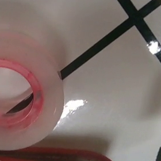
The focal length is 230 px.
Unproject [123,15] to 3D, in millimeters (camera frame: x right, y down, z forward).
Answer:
(17, -25, 92)

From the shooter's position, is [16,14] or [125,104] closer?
[16,14]

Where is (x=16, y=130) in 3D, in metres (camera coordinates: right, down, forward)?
(-0.028, 0.022, 0.097)

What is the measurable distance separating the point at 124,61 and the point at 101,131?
0.121 feet

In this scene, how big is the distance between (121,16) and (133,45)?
0.013 meters

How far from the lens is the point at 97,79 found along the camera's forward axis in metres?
0.102

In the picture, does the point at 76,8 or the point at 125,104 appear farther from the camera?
the point at 125,104

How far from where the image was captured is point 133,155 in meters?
0.123

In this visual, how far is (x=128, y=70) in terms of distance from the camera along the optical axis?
3.99 inches

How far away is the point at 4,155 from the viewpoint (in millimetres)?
104

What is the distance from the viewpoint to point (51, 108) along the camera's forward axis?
0.307 feet

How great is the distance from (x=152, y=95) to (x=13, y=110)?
6.4cm

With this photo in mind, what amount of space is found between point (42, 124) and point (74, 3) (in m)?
0.051

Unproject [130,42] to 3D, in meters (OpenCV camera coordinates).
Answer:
(0.020, -0.015, 0.096)

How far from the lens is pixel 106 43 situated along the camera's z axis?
9.6 cm

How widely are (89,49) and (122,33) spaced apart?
14 mm

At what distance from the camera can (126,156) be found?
123mm

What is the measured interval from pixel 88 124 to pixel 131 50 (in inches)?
1.57

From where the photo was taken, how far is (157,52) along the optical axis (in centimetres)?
10.0

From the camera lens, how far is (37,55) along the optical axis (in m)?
0.084
